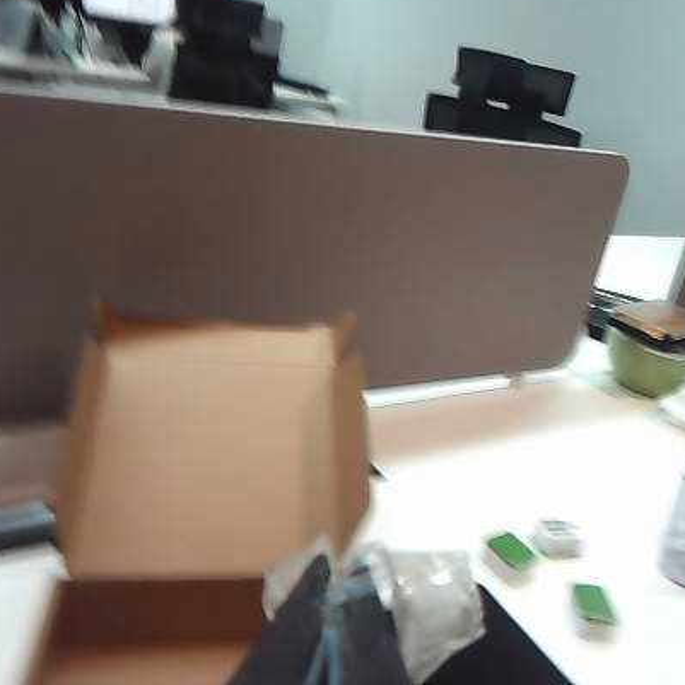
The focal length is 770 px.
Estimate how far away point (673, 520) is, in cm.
75.3
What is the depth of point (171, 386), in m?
0.624
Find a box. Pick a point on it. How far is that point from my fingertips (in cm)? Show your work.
Where the fingertips would meet: at (336, 587), depth ≈ 9.5 cm
Box: at (214, 455), depth ≈ 59.8 cm
Forward = object depth − fingertip depth = 59.8 − 9.5 = 50.3 cm
Right of the fingertips ≈ -14.3 cm
Down from the fingertips ≈ 9.9 cm
Total distance = √(forward² + right² + down²) = √(50.3² + (-14.3)² + 9.9²) = 53.2 cm
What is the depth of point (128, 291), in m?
0.711
